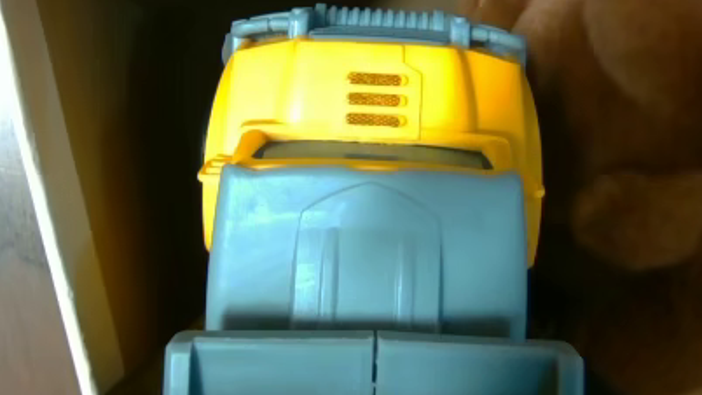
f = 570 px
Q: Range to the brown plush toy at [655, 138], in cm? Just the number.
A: 11.1
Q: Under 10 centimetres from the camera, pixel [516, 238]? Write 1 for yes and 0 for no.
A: 1
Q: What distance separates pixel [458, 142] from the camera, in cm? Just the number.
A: 8.1
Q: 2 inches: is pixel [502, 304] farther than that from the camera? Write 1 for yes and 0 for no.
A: 1
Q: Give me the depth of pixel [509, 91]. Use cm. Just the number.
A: 8.5
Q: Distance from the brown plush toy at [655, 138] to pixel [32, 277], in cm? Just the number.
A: 18.0
